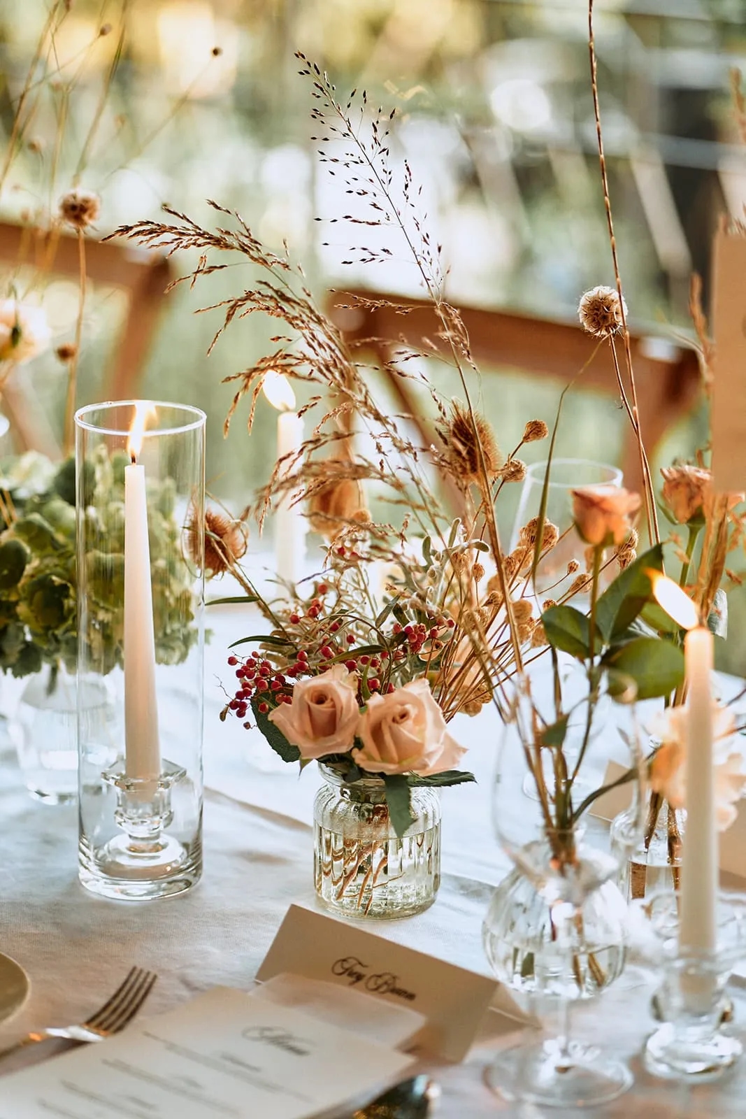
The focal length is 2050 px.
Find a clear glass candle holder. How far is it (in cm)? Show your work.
Pixel: (142, 646)
Opposite edges: (142, 401), (142, 898)
Apparent size = 898 - 401 = 497 px
Real size ≈ 28.1 cm
Depth = focal length × real size / apparent size = 2050 × 28.1 / 497 = 115.9 cm
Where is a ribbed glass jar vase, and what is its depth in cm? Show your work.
Pixel: (374, 850)
Opposite edges: (319, 766), (417, 912)
Apparent size = √((417 - 319)² + (912 - 766)²) = 176 px
Real size ≈ 9.8 cm
Depth = focal length × real size / apparent size = 2050 × 9.8 / 176 = 114.1 cm
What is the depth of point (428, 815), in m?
1.143
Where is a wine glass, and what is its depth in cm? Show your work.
Pixel: (557, 909)
Opposite edges: (550, 697), (561, 1103)
Apparent size = √((561 - 550)² + (1103 - 697)²) = 406 px
Real size ≈ 19.6 cm
Depth = focal length × real size / apparent size = 2050 × 19.6 / 406 = 99.0 cm
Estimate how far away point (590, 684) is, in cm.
96.6
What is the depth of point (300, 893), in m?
1.180
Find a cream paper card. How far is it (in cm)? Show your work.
Pixel: (391, 977)
Opposite edges: (279, 932), (527, 1022)
Apparent size = √((527 - 279)² + (1022 - 932)²) = 264 px
Real size ≈ 13.3 cm
Depth = focal length × real size / apparent size = 2050 × 13.3 / 264 = 103.3 cm
